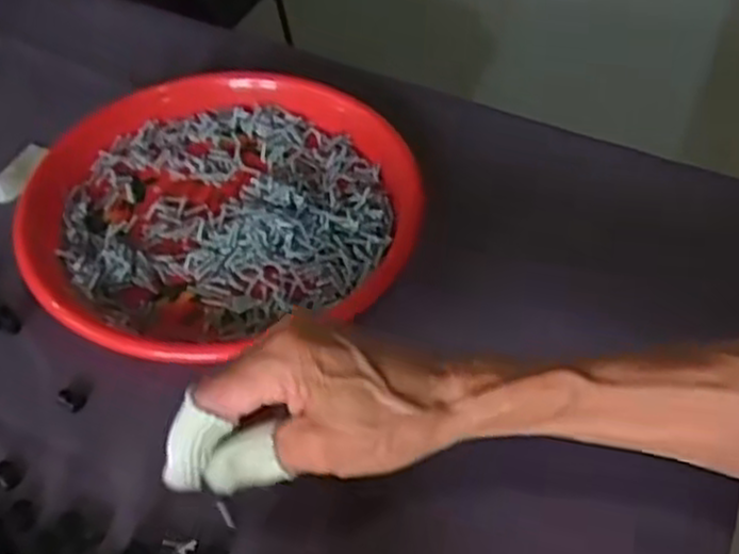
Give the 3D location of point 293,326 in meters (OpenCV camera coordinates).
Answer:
(-0.030, 0.019, 0.324)

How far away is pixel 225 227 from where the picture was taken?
50.9cm

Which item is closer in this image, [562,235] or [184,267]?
[184,267]

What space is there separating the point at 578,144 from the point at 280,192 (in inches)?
8.37

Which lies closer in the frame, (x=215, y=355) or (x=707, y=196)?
(x=215, y=355)

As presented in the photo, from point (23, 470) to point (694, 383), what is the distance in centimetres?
31.9

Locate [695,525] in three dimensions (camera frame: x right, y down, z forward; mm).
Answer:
(151, 115, 387)

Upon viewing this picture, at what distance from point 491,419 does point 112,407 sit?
21.0 cm

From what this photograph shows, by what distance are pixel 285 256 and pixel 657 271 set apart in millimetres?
269

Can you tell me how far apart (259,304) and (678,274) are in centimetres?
30.0

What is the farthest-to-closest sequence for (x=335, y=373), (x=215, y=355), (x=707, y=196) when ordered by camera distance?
(x=707, y=196)
(x=215, y=355)
(x=335, y=373)

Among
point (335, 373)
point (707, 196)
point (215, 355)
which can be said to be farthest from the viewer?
point (707, 196)

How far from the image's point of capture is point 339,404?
318mm

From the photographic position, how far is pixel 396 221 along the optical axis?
507 millimetres

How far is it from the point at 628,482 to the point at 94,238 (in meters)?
0.335

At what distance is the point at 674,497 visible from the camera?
0.394m

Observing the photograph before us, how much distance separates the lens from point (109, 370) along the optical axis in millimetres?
447

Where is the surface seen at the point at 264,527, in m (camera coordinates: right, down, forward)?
(-0.050, 0.120, 0.397)

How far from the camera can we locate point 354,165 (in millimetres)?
556

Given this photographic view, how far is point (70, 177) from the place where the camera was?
0.541 m

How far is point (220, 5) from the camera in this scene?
3.058 feet

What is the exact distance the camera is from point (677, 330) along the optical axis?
0.602 meters
